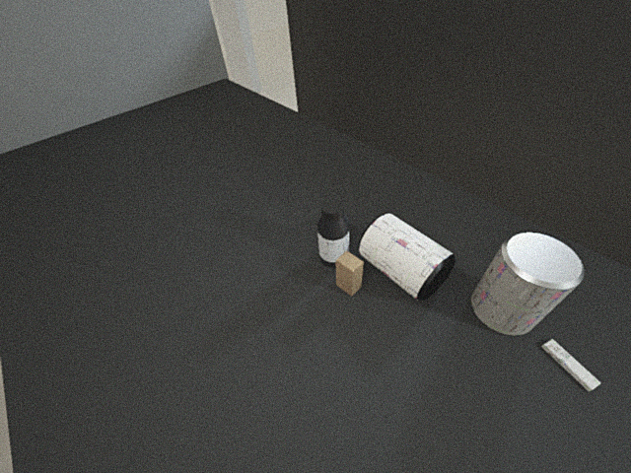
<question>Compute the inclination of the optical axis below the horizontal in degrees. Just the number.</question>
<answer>47</answer>
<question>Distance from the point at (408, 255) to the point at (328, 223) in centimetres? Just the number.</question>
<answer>11</answer>
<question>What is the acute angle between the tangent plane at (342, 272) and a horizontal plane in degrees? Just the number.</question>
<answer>90</answer>
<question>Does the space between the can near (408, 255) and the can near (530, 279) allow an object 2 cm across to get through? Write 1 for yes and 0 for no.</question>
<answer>1</answer>
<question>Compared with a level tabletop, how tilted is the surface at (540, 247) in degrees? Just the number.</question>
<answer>0</answer>
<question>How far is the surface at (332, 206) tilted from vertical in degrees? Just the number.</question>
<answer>90</answer>
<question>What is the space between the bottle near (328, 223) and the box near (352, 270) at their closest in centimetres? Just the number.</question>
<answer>2</answer>
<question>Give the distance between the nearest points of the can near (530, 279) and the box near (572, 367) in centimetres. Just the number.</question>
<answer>2</answer>
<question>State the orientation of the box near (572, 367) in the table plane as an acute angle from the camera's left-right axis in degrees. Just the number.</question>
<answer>64</answer>
